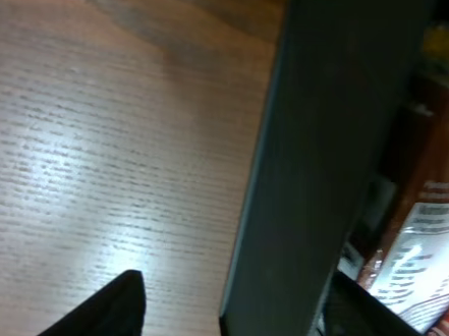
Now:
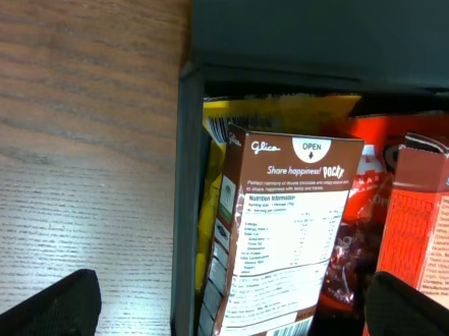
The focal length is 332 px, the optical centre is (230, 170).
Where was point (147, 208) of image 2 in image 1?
[144, 119]
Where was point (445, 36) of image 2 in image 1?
out of view
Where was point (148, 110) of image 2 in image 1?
out of view
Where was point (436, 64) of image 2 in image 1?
out of view
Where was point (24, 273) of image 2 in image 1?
out of view
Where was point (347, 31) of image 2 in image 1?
out of view
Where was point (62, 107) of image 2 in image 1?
out of view
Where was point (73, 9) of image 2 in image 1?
out of view
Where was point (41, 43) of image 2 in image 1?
out of view
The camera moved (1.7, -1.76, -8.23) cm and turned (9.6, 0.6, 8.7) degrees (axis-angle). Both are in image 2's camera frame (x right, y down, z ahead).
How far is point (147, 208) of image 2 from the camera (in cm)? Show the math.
In image 1: (144, 119)
Lens distortion: small
Corrected for the turn = (144, 119) rotated by (-9.6, -0.6, -8.7) degrees = (139, 188)
Parallax in y = 188 - 208 = -20 px
Pixels from centre = 188 - 170 = 18 px
Depth = (focal length * move down - pixels from centre * move ahead) / parallax = (332 * (-1.76) - 18 * (-8.23)) / (-20) = (-584.32 - (-148.14)) / (-20) = -436.18 / (-20) = 21.8 cm
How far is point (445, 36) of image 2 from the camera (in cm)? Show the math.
In image 1: out of view, so can't triangulate
Depth by eye ≈ 17.6 cm
